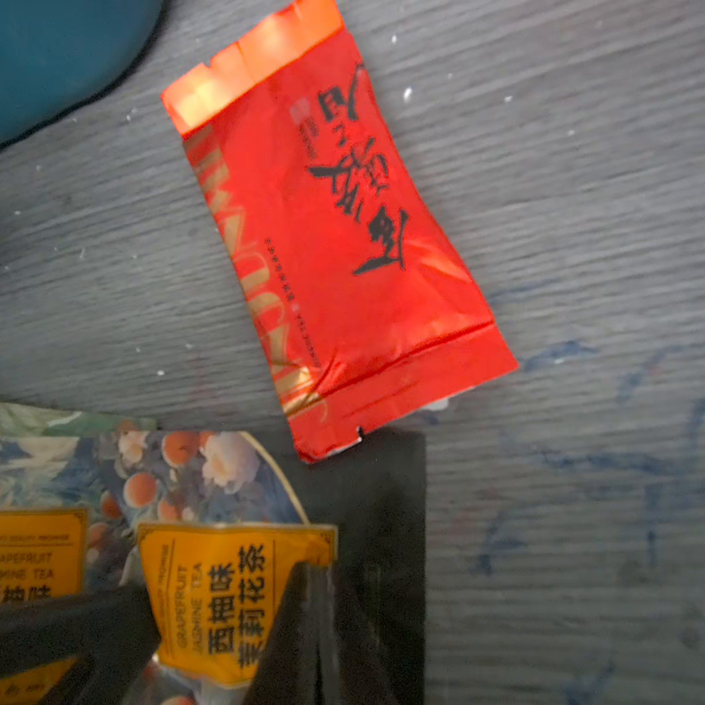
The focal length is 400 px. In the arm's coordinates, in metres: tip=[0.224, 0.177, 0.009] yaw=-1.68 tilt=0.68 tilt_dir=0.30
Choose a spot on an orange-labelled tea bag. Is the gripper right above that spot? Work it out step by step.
Orange-labelled tea bag: at (223, 604)
Where the gripper would land: (332, 579)
Offset right in the image ≈ -0.022 m
Offset up in the image ≈ -0.003 m
Image right, in the arm's axes = (cos(yaw), sin(yaw)) = (cos(-1.68), sin(-1.68)) = (-0.109, -0.994)
Image up, in the arm's axes = (-sin(yaw), cos(yaw)) = (0.994, -0.109)
Move = offset right * image right + offset up * image up = -0.022 * (-0.109, -0.994) + (-0.003) * (0.994, -0.109) = (-0.001, 0.022) m
Goal = tip + move = (0.224, 0.177) + (-0.001, 0.022) = (0.223, 0.199) m
Distance to move = sqrt((-0.001)^2 + 0.022^2) = 0.022 m
Lined up (within 0.02 m)? 0.022 >= 0.02, so no
